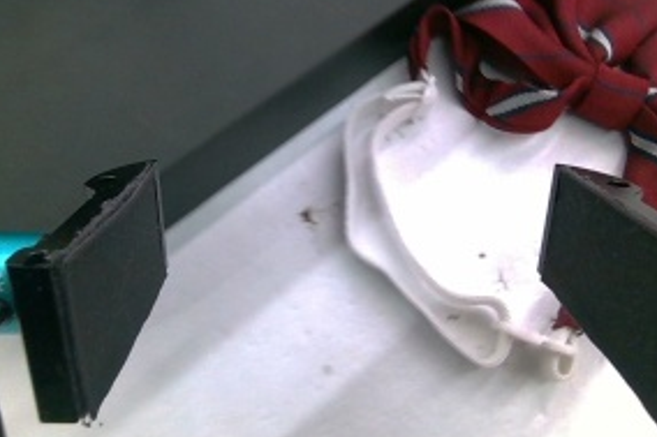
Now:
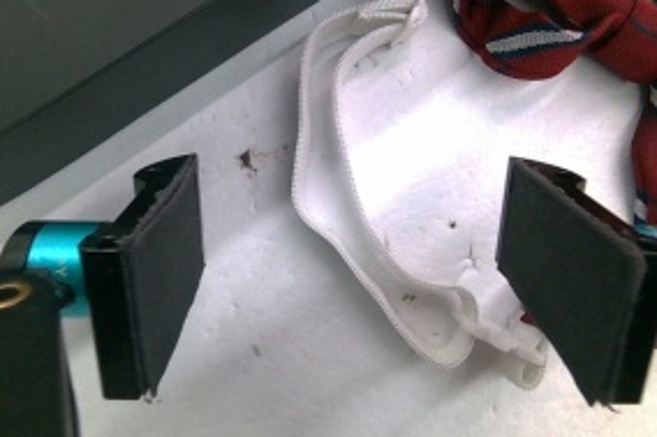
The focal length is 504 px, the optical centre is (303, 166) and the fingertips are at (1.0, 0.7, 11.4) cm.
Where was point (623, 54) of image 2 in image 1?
[598, 108]
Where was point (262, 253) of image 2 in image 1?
[325, 288]
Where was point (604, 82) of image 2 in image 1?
[591, 132]
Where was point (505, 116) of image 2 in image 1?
[513, 166]
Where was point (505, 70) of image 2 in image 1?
[505, 127]
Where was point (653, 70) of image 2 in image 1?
[625, 117]
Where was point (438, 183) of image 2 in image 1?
[467, 222]
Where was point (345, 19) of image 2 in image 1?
[375, 103]
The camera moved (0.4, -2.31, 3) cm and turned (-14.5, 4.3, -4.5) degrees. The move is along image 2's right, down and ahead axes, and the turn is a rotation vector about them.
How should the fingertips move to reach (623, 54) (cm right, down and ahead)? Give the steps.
In image 1: (598, 108)
Lens distortion: small
Corrected for the turn = (598, 108) rotated by (14.5, -4.3, 4.5) degrees = (573, 0)
Parallax in y = 0 − 54 = -54 px
Pixels from centre = 0 − 166 = -166 px
Depth = (focal length × move down − pixels from centre × move ahead) ÷ parallax = (504 × (-2.31) − (-166) × 3) ÷ (-54) = (-1164.24 − (-498)) ÷ (-54) = -666.24 ÷ (-54) = 12.3 cm
Right of the camera = (x − centre x) × depth ÷ focal length = (623 − 303) × 12.3 ÷ 504 = 7.8 cm
Down from the camera = (y − centre y) × depth ÷ focal length = (54 − 166) × 12.3 ÷ 504 = -2.7 cm
Offset = (right, down, depth) − fingertips = (7.8, -2.7, 12.3) − (1.0, 0.7, 11.4) = (6.8, -3.4, 0.9) cm
Between the fingers? no
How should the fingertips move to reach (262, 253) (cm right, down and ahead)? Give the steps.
In image 1: (325, 288)
Lens distortion: small
Corrected for the turn = (325, 288) rotated by (14.5, -4.3, 4.5) degrees = (282, 158)
Parallax in y = 158 − 253 = -95 px
Pixels from centre = 158 − 166 = -8 px
Depth = (focal length × move down − pixels from centre × move ahead) ÷ parallax = (504 × (-2.31) − (-8) × 3) ÷ (-95) = (-1164.24 − (-24)) ÷ (-95) = -1140.24 ÷ (-95) = 12.0 cm
Right of the camera = (x − centre x) × depth ÷ focal length = (262 − 303) × 12.0 ÷ 504 = -1.0 cm
Down from the camera = (y − centre y) × depth ÷ focal length = (253 − 166) × 12.0 ÷ 504 = 2.1 cm
Offset = (right, down, depth) − fingertips = (-1.0, 2.1, 12.0) − (1.0, 0.7, 11.4) = (-2.0, 1.4, 0.6) cm
Between the fingers? maybe
